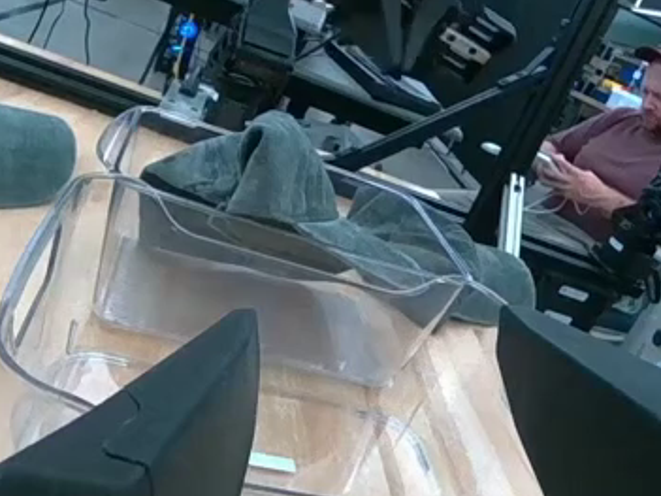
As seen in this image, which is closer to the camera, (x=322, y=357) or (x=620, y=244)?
(x=322, y=357)

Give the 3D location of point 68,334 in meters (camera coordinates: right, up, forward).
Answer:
(-0.148, -0.049, 0.343)

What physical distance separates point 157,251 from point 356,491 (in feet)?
0.568

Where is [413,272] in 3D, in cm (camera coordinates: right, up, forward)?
(5.0, -1.5, 37.7)

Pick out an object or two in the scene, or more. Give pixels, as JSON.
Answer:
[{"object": "person", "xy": [618, 174]}]

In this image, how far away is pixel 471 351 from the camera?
0.545 metres

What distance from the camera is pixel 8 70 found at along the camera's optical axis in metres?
0.683

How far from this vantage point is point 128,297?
0.359 meters

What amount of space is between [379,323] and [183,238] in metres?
0.140

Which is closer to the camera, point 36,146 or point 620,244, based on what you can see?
point 36,146

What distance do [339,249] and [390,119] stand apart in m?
0.840

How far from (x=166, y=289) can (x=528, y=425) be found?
29.3cm

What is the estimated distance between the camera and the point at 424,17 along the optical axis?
401 millimetres

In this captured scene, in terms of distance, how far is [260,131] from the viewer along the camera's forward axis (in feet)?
1.119

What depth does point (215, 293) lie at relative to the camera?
36.6 centimetres

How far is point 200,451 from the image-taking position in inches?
2.85

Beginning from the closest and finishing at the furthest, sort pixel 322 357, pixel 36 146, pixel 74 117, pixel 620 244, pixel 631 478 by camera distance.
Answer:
pixel 631 478, pixel 322 357, pixel 36 146, pixel 74 117, pixel 620 244

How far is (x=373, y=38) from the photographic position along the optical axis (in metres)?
0.386
